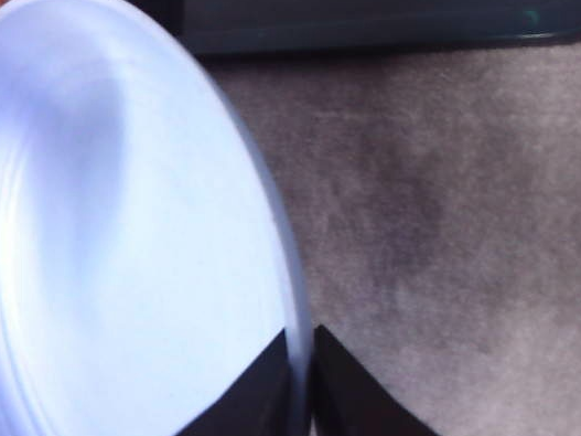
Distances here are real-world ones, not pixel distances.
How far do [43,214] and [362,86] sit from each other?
139mm

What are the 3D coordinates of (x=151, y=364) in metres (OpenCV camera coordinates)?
(-0.047, 0.049, 0.169)

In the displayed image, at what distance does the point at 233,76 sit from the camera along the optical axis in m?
0.23

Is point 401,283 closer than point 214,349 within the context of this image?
No

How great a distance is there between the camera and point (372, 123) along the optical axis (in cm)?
19.0

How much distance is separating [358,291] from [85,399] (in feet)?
0.37

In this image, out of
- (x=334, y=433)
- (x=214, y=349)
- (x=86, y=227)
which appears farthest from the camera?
(x=86, y=227)

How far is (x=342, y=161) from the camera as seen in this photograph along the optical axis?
19.7 cm

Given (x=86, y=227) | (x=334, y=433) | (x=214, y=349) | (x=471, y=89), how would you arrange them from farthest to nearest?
(x=86, y=227)
(x=471, y=89)
(x=214, y=349)
(x=334, y=433)

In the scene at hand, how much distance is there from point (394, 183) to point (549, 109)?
2.18 inches

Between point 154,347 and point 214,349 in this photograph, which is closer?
point 214,349

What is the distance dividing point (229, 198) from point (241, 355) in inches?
1.73

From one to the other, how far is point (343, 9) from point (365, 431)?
0.540 ft

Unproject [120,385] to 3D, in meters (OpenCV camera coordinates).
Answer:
(-0.061, 0.060, 0.181)

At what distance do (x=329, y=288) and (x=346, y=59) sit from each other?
0.09m

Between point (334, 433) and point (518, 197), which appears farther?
point (518, 197)

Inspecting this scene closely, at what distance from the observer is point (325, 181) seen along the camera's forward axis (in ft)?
0.66

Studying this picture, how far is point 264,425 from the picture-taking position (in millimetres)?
76

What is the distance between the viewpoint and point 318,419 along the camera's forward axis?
102 millimetres

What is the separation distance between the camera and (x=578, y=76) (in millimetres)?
149

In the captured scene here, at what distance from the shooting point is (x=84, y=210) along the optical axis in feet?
0.63

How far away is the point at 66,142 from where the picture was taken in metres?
0.19

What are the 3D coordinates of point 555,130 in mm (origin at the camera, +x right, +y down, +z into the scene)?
(81, -27, 152)
